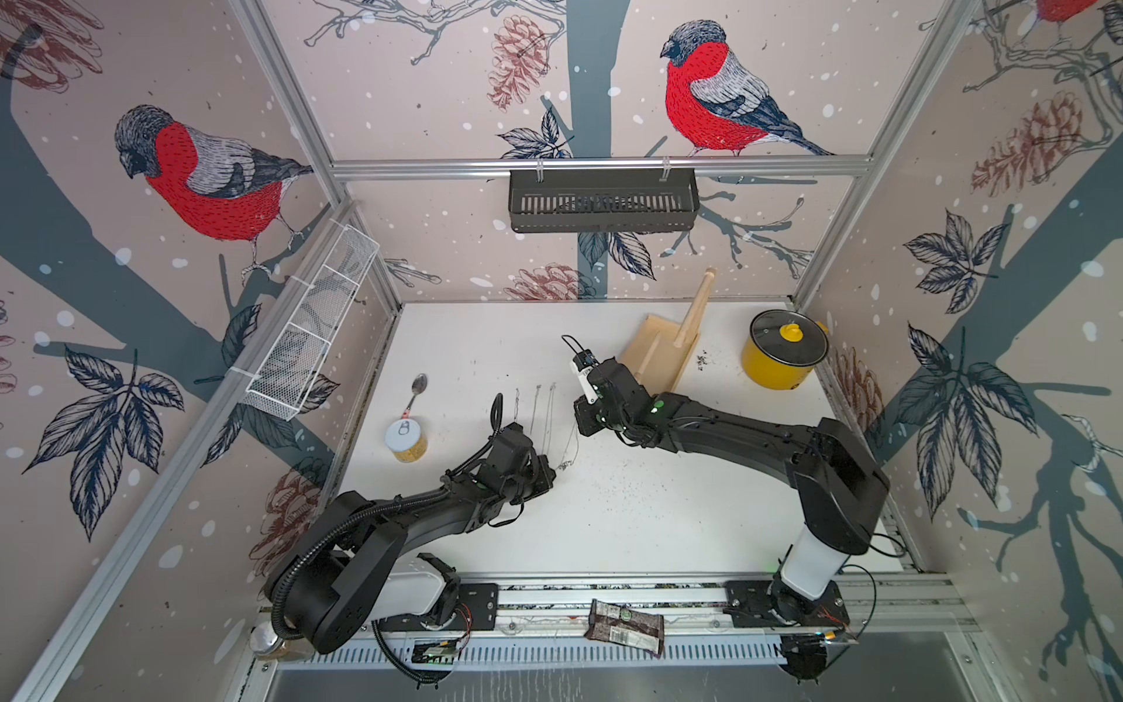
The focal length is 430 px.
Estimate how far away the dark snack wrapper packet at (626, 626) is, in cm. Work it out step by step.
Edge pixels: (588, 616), (664, 636)
True size: about 13.2 cm
Apparent size = sqrt((664 - 588)^2 + (636 - 616)^2) = 79 px
Depth = focal length * true size / apparent size = 430 * 13.2 / 79 = 71.8 cm
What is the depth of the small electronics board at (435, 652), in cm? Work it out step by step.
Edge pixels: (411, 655), (459, 650)
True size: about 8.5 cm
Apparent size = sqrt((459 - 411)^2 + (655 - 650)^2) = 48 px
Depth = focal length * true size / apparent size = 430 * 8.5 / 48 = 76.1 cm
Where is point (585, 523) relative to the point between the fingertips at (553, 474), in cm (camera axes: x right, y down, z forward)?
6.8, 8.0, -5.2
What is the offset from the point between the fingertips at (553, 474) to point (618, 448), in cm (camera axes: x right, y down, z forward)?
14.3, -4.3, 4.6
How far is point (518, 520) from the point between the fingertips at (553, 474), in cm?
15.7
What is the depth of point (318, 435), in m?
0.93
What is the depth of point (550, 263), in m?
1.18
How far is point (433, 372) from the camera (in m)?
1.07
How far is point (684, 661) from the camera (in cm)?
70.3
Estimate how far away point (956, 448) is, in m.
0.74
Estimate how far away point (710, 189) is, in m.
1.02
